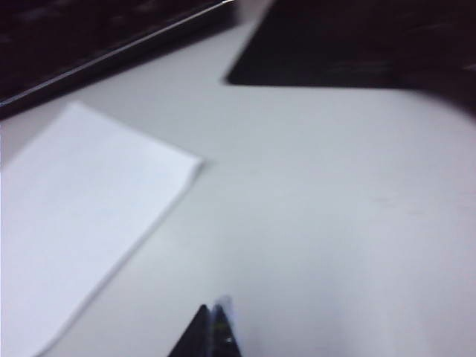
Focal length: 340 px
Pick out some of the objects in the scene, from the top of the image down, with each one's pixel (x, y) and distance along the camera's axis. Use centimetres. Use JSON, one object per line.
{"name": "black mouse pad", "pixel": [338, 43], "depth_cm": 27.7}
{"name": "white paper sheet", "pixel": [83, 193], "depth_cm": 27.4}

